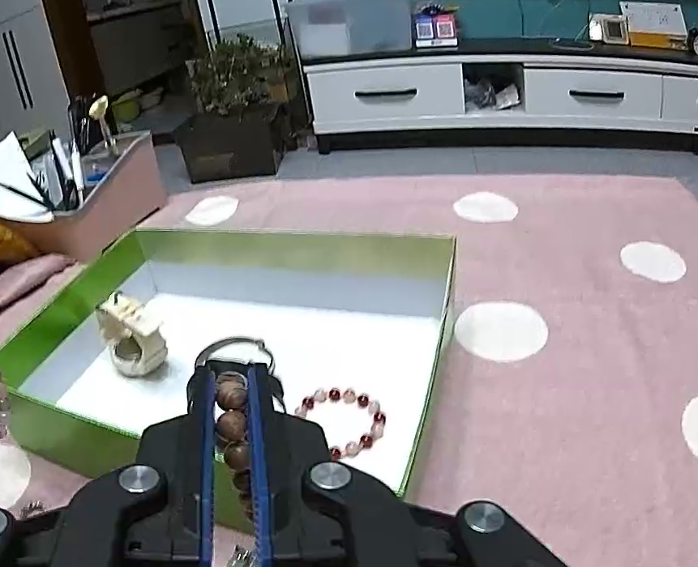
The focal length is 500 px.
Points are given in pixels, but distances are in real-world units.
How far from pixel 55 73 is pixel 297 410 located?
9.045ft

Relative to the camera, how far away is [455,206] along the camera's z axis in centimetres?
53.7

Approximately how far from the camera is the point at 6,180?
51.7 cm

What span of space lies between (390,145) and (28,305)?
1678mm

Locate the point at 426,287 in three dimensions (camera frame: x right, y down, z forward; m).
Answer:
(0.058, 0.003, 0.367)

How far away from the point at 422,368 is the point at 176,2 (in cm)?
410.3

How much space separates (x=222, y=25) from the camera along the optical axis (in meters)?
1.982

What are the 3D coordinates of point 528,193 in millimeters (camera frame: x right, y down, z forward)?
(211, -99, 544)

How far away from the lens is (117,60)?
2.824 m

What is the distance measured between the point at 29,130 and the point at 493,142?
257.8 centimetres

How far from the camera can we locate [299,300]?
405 mm

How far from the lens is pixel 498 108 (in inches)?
70.41

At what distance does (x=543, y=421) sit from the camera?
11.48 inches

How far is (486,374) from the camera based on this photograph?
13.05 inches

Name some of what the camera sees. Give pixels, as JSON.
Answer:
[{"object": "brown wooden bead bracelet", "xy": [233, 432]}]

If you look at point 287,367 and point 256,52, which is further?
point 256,52

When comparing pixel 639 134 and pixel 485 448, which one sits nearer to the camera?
pixel 485 448
